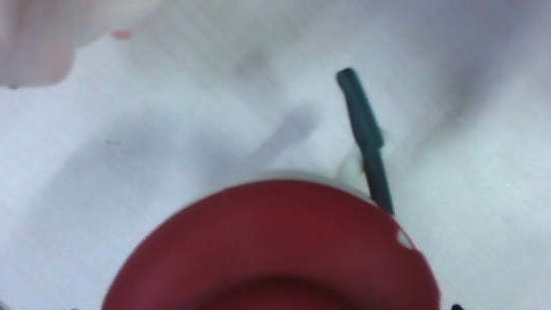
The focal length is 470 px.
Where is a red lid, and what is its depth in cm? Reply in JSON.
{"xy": [274, 279], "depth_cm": 7.8}
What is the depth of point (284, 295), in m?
0.076
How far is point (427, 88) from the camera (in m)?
0.150
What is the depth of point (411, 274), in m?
0.085
